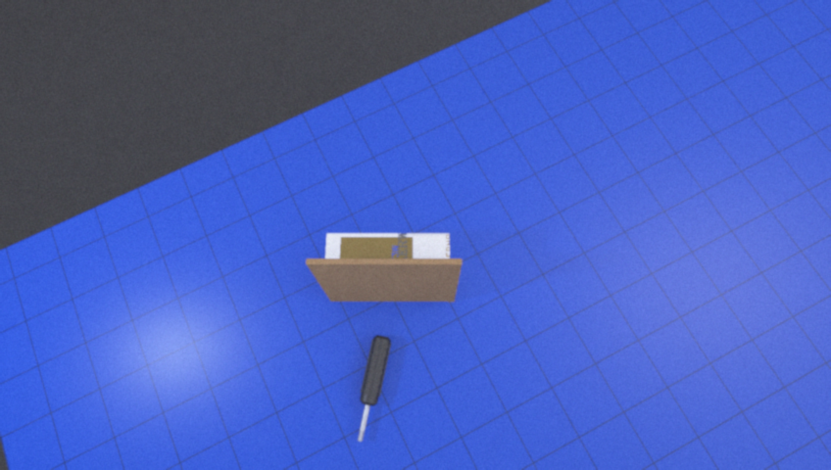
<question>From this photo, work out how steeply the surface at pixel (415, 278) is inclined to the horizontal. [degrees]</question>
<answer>79</answer>
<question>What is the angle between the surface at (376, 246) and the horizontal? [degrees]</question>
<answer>0</answer>
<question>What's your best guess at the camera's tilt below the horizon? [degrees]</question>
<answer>75</answer>
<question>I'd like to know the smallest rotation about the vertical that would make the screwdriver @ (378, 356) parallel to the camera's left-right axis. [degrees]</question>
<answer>78</answer>
